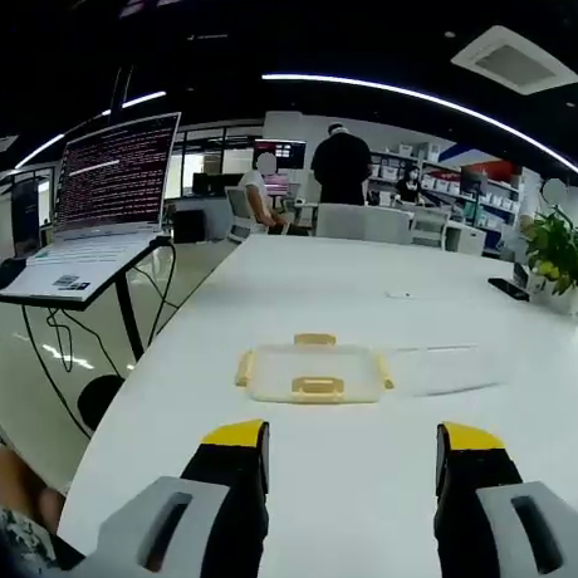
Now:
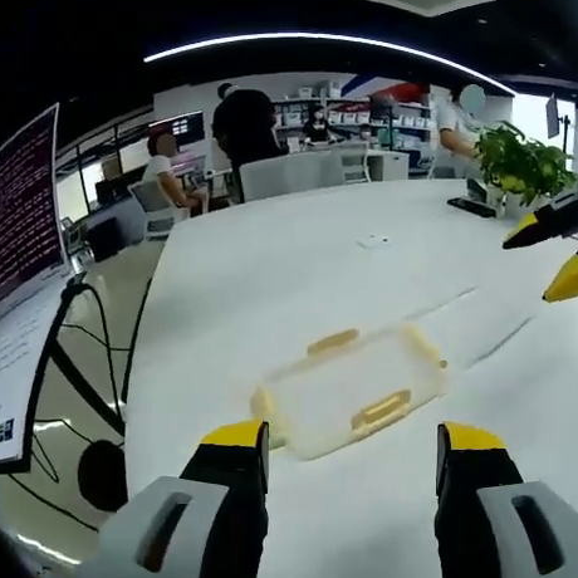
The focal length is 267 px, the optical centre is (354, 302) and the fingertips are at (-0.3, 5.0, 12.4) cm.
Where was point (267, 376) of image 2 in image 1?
[259, 348]
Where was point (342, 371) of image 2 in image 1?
[312, 362]
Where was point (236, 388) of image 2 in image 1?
[236, 349]
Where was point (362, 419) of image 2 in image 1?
[301, 385]
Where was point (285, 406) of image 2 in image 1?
[261, 368]
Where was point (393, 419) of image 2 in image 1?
[326, 400]
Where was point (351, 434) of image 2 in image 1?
[291, 394]
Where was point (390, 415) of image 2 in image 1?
[324, 394]
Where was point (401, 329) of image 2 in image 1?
[374, 353]
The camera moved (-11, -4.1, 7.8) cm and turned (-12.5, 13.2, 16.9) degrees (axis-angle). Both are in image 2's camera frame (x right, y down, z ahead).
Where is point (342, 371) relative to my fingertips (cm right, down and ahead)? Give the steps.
In image 1: (312, 362)
Lens distortion: small
Corrected for the turn = (312, 362) rotated by (12.5, -13.2, -16.9) degrees = (260, 324)
Parallax in x = 260 - 342 = -82 px
Pixels from centre = 260 - 354 = -94 px
Depth = (focal length * move right - pixels from centre * move ahead) / parallax = (267 * (-11) - (-94) * 7.8) / (-82) = (-2937 - (-733.2)) / (-82) = -2203.8 / (-82) = 26.9 cm
Right of the camera ≈ -1.3 cm
Down from the camera ≈ 7.2 cm
Offset = (right, down, depth) - fingertips = (-1.3, 7.2, 26.9) - (-0.3, 5.0, 12.4) = (-1.0, 2.2, 14.5) cm
Between the fingers? no
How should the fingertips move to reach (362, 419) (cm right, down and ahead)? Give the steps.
In image 1: (301, 385)
Lens distortion: small
Corrected for the turn = (301, 385) rotated by (12.5, -13.2, -16.9) degrees = (257, 349)
Parallax in x = 257 - 362 = -105 px
Pixels from centre = 257 - 354 = -97 px
Depth = (focal length * move right - pixels from centre * move ahead) / parallax = (267 * (-11) - (-97) * 7.8) / (-105) = (-2937 - (-756.6)) / (-105) = -2180.4 / (-105) = 20.8 cm
Right of the camera ≈ 0.7 cm
Down from the camera ≈ 9.8 cm
Offset = (right, down, depth) - fingertips = (0.7, 9.8, 20.8) - (-0.3, 5.0, 12.4) = (1.0, 4.8, 8.4) cm
Between the fingers? no
